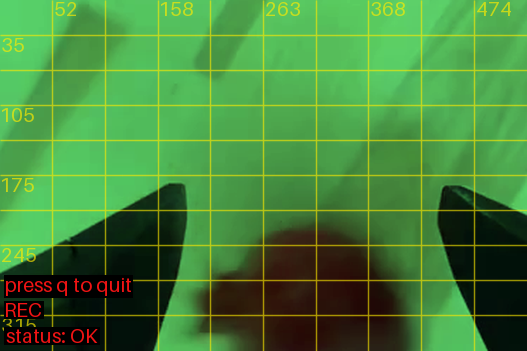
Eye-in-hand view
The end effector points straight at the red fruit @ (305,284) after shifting 0.1 inches to the left and 1.0 inches down.
